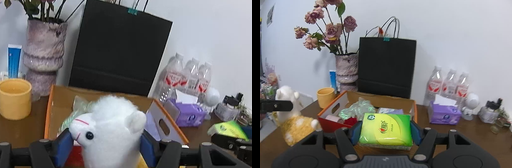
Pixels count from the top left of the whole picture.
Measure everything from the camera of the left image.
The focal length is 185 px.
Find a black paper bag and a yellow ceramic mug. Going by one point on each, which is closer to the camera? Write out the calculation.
Black paper bag: pixel (120, 47), depth ~ 52.4 cm
Yellow ceramic mug: pixel (14, 99), depth ~ 41.6 cm
Comparison: 41.6 < 52.4
Closer to the camera: yellow ceramic mug
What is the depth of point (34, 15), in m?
0.502
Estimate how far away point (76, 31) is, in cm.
60.4
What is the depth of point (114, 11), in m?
0.483
